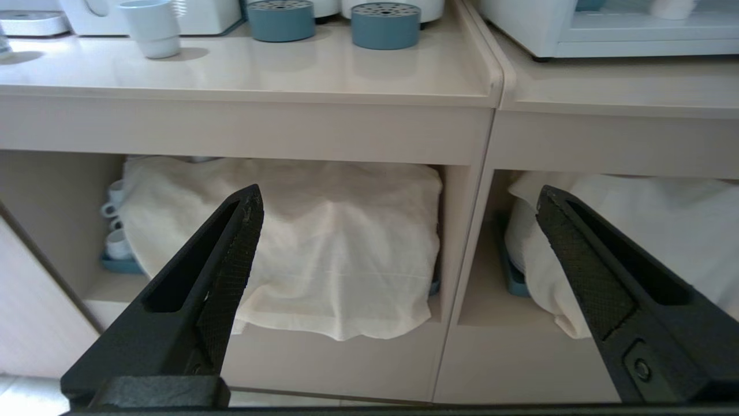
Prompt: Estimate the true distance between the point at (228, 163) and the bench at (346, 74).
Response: Approx. 17.6 in.

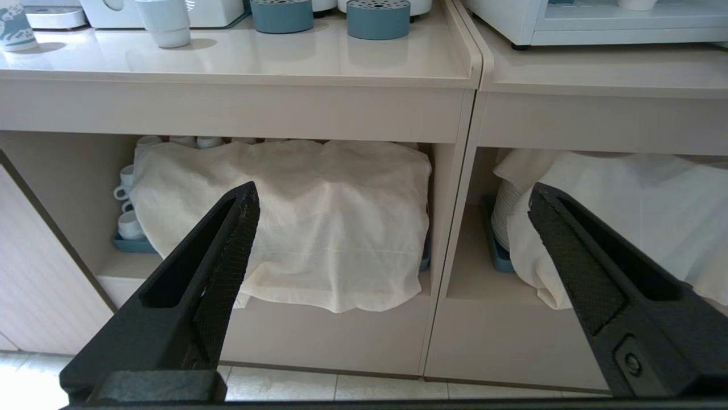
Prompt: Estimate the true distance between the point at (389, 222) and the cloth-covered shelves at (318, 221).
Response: Approx. 6.3 in.

